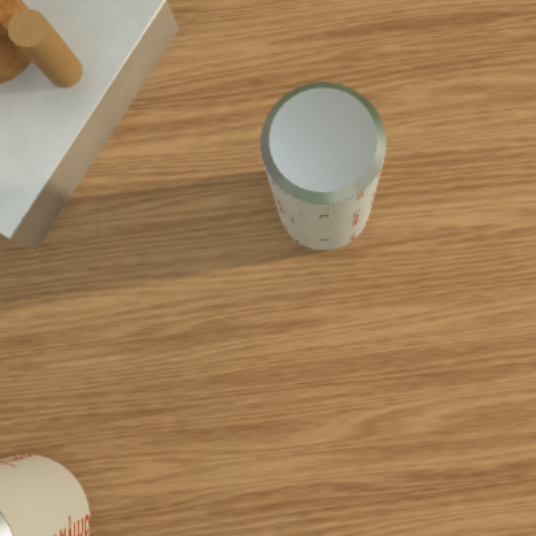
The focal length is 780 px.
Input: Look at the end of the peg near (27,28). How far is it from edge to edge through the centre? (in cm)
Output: 1.9
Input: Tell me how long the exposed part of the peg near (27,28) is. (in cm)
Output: 5.5
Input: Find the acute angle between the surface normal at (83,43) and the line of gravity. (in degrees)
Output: 0
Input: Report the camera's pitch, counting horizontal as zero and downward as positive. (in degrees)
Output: 81
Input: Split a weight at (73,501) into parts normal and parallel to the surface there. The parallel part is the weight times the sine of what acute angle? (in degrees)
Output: 90
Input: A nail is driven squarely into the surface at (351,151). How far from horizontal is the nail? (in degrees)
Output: 90
